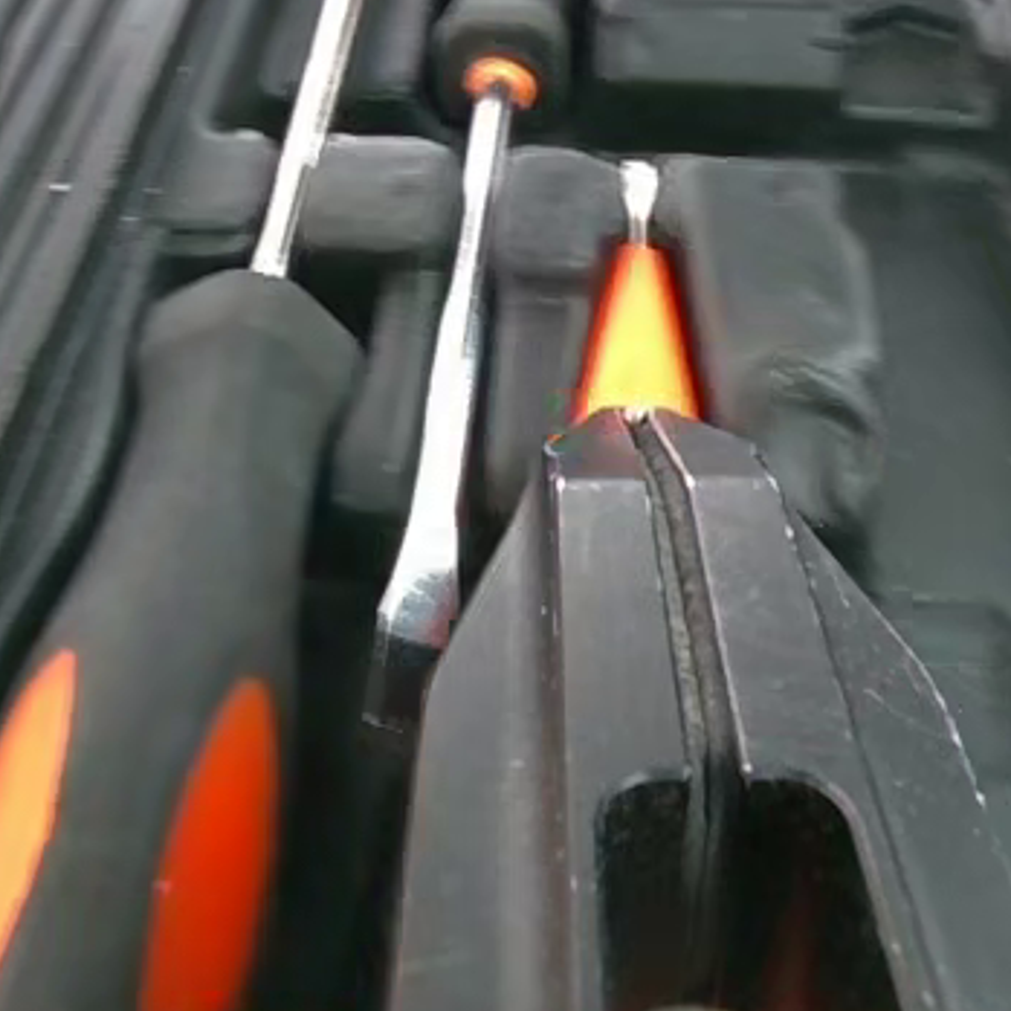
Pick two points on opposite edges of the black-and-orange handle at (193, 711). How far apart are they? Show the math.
Actual size ≈ 2.2 cm
Edges: (29, 664), (285, 738)
Apparent size = √((285 - 29)² + (738 - 664)²) = 266 px
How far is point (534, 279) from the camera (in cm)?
12.9
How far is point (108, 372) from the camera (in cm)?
11.8
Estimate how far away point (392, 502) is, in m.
0.12
